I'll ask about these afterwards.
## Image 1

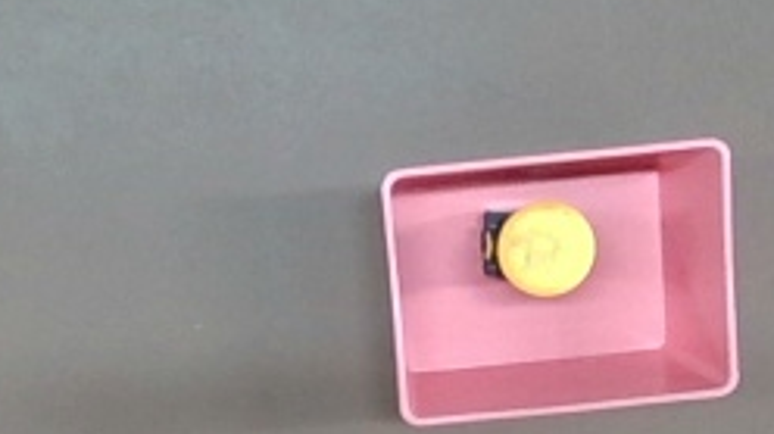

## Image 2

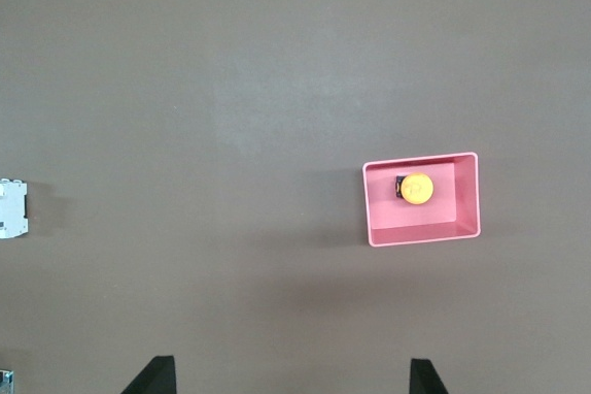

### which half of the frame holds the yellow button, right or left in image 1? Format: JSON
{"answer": "right"}

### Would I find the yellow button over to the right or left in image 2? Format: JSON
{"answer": "right"}

